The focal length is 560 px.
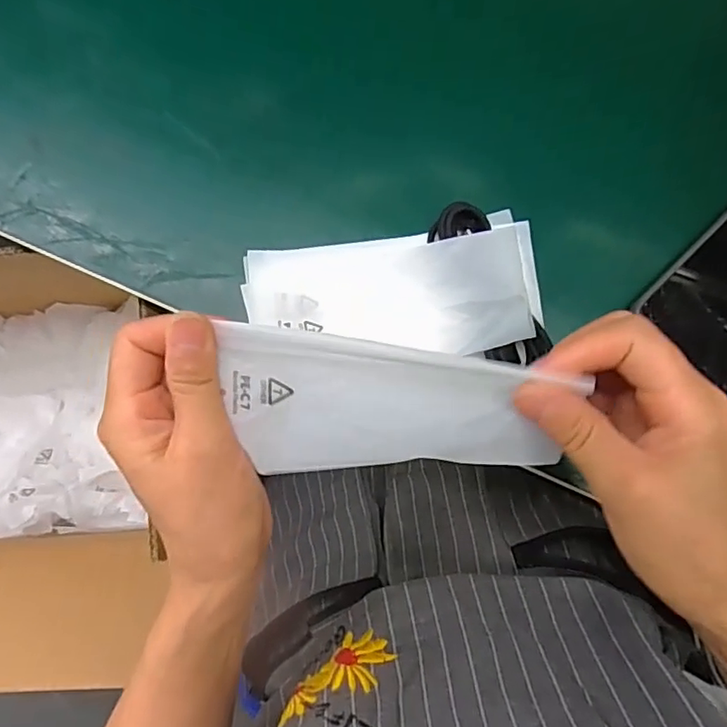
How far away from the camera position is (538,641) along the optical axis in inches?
10.32

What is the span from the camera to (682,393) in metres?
0.20

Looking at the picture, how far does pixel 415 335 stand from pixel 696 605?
188 mm

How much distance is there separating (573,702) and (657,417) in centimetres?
12.4

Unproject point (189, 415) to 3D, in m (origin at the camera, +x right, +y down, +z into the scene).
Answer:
(-0.069, 0.020, 0.224)

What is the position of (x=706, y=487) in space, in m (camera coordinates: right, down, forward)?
(0.123, 0.045, 0.203)

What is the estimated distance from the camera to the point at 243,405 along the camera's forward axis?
0.24m

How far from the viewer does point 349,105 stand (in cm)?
68.4

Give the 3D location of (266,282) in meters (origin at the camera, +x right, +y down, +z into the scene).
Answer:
(-0.057, -0.047, 0.331)

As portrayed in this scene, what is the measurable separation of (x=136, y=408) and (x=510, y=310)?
0.20 meters

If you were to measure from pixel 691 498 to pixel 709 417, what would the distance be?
0.03 m

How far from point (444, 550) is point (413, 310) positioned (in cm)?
15.0

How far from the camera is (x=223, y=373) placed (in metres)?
0.24

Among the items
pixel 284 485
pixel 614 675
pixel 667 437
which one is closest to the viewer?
pixel 667 437

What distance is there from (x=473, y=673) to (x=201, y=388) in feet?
0.56

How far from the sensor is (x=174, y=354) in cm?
22.6

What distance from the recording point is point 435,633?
0.27 metres

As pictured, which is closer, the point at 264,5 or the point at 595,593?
the point at 595,593

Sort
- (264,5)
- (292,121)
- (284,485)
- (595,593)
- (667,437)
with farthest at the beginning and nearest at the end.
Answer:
(292,121) > (264,5) > (284,485) > (595,593) > (667,437)

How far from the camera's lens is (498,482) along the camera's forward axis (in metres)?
0.37

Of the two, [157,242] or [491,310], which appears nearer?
[491,310]

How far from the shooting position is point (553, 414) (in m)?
0.22

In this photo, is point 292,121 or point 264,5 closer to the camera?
point 264,5
